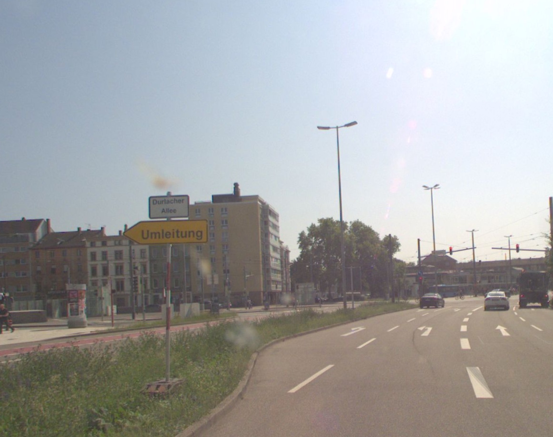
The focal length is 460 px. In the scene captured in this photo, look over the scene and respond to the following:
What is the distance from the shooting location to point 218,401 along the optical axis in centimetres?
601

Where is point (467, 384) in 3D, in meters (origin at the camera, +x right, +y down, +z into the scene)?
(3.12, 2.66, 6.85)

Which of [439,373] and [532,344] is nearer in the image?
[439,373]

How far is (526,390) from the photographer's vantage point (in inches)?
246

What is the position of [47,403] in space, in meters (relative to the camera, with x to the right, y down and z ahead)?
(-2.64, 2.18, 5.79)

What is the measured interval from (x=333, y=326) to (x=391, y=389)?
14.6 meters

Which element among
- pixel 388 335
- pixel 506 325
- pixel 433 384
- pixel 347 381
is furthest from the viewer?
pixel 506 325

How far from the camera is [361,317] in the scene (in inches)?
1029

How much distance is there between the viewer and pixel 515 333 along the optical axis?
48.8 ft

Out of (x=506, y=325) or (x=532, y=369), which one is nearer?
(x=532, y=369)

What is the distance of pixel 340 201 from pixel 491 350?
1896cm

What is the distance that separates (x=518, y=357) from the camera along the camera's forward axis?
969cm

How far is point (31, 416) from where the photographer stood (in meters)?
5.06

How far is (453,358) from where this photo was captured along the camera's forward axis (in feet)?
32.2

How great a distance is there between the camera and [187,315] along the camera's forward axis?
34.4m

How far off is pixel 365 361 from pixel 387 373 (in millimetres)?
1812

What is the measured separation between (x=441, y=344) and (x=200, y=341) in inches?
269

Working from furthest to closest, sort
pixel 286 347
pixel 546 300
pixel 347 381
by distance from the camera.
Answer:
pixel 546 300, pixel 286 347, pixel 347 381

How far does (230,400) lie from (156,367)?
3.26 meters

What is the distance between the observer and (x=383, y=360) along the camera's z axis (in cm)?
1005

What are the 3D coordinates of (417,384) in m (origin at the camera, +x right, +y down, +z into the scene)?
(2.32, 2.69, 7.03)

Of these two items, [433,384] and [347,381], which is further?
[347,381]

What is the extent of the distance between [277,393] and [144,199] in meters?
3.42
